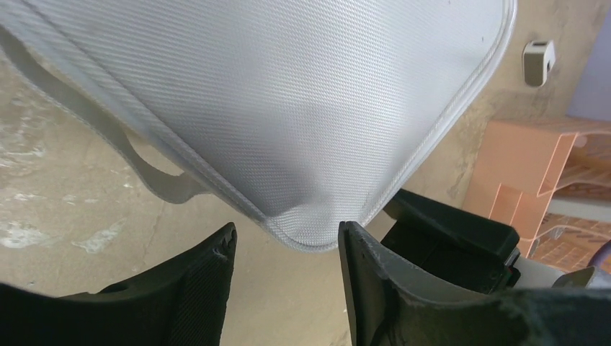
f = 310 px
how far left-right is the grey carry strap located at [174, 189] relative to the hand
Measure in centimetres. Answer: Just about 8.5 centimetres left.
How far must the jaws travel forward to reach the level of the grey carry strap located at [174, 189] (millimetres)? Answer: I'd say 55 millimetres.
